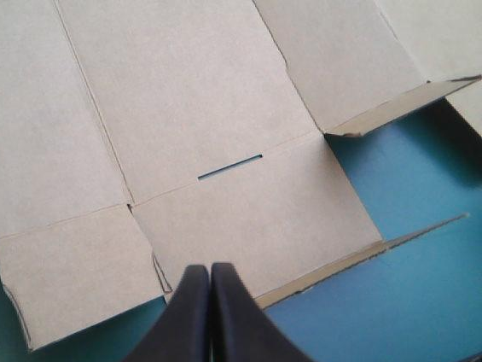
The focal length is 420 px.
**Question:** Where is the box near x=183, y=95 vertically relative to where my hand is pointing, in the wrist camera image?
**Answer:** 16 mm up

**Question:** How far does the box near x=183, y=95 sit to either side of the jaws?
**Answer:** 18 mm to the left

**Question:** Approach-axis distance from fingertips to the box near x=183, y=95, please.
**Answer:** 255 mm

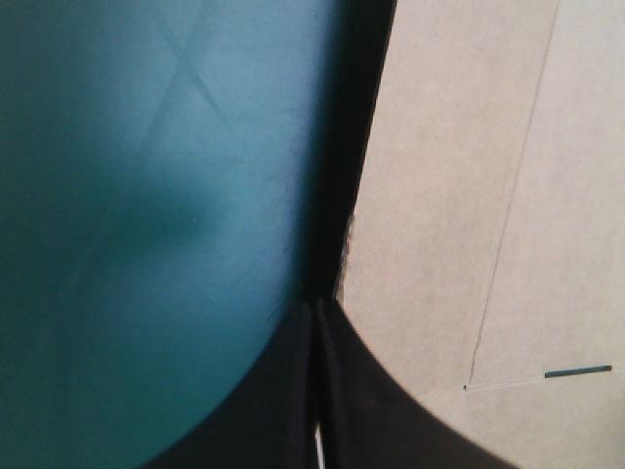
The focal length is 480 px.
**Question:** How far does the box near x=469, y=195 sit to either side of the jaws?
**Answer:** 73 mm to the right

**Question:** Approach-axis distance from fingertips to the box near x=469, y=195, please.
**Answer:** 108 mm

